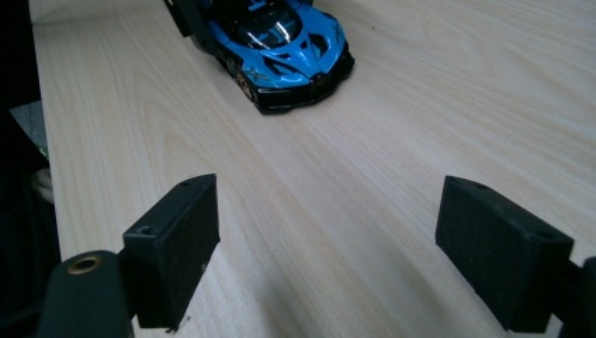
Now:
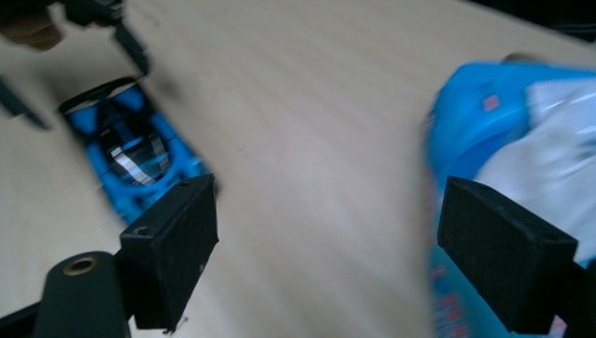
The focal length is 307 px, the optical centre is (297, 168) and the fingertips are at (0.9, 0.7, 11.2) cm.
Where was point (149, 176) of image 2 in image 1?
[277, 40]
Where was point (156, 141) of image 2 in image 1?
[281, 9]
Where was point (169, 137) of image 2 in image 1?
[297, 6]
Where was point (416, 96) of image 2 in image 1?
out of view
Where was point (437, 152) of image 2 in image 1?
out of view
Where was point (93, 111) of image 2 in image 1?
out of view
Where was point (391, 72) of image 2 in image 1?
out of view
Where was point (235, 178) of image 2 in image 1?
[368, 57]
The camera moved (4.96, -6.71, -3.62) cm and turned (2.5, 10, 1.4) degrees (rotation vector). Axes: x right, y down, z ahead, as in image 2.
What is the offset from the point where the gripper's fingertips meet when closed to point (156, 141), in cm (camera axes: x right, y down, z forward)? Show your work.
In image 1: (281, 9)
Lens distortion: small
Corrected for the turn = (281, 9) rotated by (-2.5, -10, -1.4) degrees = (223, 23)
Parallax in y = 23 - 141 = -118 px
Pixels from centre = 23 - 168 = -145 px
Depth = (focal length * move down - pixels from centre * move ahead) / parallax = (307 * (-6.71) - (-145) * (-3.62)) / (-118) = (-2059.97 - 524.9) / (-118) = -2584.87 / (-118) = 21.9 cm
Right of the camera = (x - centre x) * depth / focal length = (156 - 297) * 21.9 / 307 = -10.1 cm
Down from the camera = (y - centre y) * depth / focal length = (141 - 168) * 21.9 / 307 = -1.9 cm
From the fingertips = (right, down, depth) - fingertips = (-10.1, -1.9, 21.9) - (0.9, 0.7, 11.2) = (-11.0, -2.6, 10.7) cm
Would closing now pinch that exact spot? no
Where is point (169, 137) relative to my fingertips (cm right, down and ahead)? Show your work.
In image 1: (297, 6)
Lens distortion: small
Corrected for the turn = (297, 6) rotated by (-2.5, -10, -1.4) degrees = (240, 21)
Parallax in y = 21 - 137 = -116 px
Pixels from centre = 21 - 168 = -147 px
Depth = (focal length * move down - pixels from centre * move ahead) / parallax = (307 * (-6.71) - (-147) * (-3.62)) / (-116) = (-2059.97 - 532.14) / (-116) = -2592.11 / (-116) = 22.3 cm
Right of the camera = (x - centre x) * depth / focal length = (169 - 297) * 22.3 / 307 = -9.3 cm
Down from the camera = (y - centre y) * depth / focal length = (137 - 168) * 22.3 / 307 = -2.3 cm
From the fingertips = (right, down, depth) - fingertips = (-9.3, -2.3, 22.3) - (0.9, 0.7, 11.2) = (-10.2, -3.0, 11.1) cm
Would closing now pinch that exact spot? no
